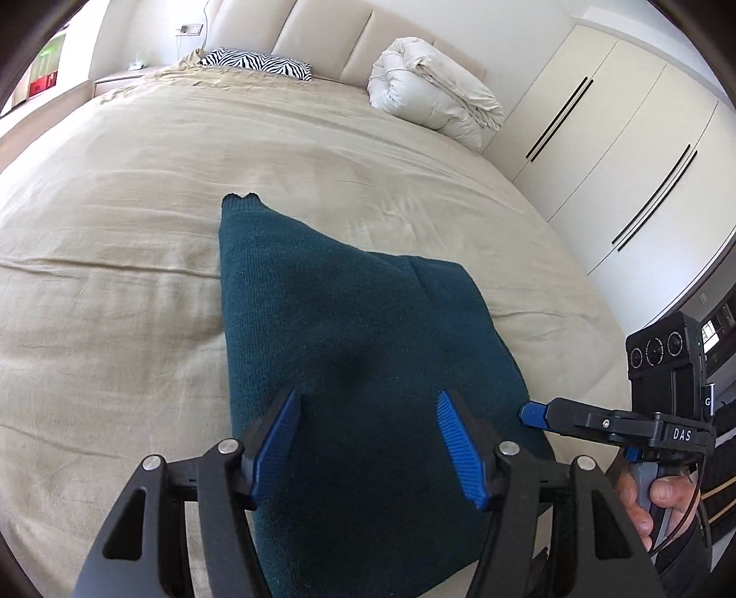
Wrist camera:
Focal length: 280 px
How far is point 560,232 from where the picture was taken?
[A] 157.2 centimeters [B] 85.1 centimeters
[A]
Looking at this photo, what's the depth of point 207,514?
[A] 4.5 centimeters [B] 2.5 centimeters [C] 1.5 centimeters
[A]
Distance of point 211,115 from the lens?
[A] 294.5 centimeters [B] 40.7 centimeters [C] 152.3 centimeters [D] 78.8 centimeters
[B]
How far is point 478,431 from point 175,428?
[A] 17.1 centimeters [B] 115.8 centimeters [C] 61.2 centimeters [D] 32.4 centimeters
[A]
